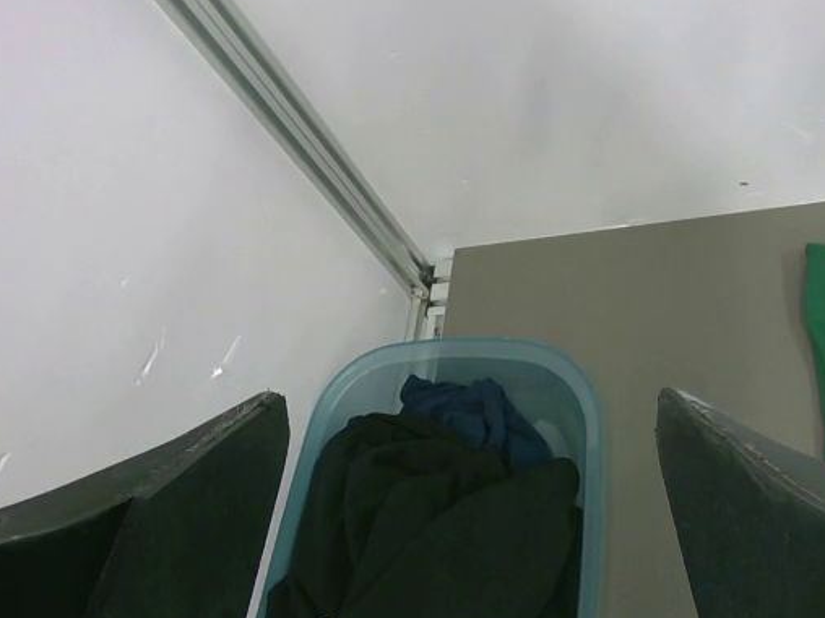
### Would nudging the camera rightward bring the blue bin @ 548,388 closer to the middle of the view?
yes

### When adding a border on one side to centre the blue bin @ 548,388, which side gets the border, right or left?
right

